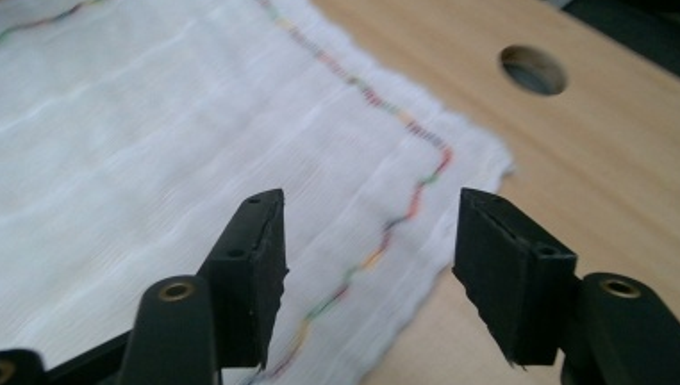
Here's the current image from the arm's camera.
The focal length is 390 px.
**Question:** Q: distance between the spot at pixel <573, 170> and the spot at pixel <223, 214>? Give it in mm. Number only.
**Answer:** 202

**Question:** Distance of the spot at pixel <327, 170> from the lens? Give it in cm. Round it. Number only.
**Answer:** 20

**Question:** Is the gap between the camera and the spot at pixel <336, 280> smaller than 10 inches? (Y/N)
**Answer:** Y

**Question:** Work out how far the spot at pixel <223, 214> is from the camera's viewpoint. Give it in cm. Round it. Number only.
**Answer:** 18

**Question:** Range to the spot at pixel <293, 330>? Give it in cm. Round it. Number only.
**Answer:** 16

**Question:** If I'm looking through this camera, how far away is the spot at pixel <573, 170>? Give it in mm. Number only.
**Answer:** 231

